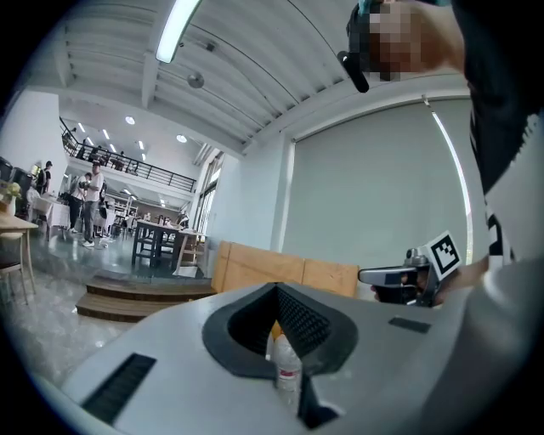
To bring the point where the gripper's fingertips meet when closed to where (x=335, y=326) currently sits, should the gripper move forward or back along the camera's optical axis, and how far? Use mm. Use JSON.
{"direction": "back", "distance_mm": 57}

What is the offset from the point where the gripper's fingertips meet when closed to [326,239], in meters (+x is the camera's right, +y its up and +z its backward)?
(0.491, -0.156, -1.016)

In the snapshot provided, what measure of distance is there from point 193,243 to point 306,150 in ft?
10.53

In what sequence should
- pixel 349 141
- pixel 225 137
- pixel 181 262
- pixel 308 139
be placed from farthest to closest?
pixel 181 262 → pixel 225 137 → pixel 308 139 → pixel 349 141

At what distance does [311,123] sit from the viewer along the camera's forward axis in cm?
144.9

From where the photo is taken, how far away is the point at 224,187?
2814 millimetres

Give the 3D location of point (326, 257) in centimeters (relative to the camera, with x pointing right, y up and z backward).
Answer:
(48.8, -36.8, -108.4)

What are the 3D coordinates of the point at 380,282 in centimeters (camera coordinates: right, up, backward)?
(18.6, -11.5, -16.9)

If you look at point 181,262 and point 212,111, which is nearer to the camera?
point 212,111

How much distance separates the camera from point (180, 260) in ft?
5.82

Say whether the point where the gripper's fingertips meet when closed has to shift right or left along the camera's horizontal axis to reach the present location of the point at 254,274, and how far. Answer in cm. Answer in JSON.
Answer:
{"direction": "left", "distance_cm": 21.5}

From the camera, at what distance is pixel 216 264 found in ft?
6.43

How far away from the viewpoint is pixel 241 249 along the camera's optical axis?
5.317ft

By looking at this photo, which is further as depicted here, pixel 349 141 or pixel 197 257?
pixel 197 257

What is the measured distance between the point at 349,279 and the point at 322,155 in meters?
1.31

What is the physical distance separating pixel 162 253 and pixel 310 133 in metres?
3.57

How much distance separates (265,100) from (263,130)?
20.62 inches

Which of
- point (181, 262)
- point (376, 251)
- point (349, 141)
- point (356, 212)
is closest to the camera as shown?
point (376, 251)

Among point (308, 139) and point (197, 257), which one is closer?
point (308, 139)

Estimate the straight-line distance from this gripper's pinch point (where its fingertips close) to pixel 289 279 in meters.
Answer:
1.06

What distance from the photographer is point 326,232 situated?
1144mm

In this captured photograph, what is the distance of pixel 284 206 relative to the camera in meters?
1.52

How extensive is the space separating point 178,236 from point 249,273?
5.499 ft

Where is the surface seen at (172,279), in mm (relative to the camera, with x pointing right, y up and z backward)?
(-1551, -969, -1562)

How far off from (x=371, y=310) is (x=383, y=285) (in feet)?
0.60

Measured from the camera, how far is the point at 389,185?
2.676ft

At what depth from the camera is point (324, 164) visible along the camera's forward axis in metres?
1.32
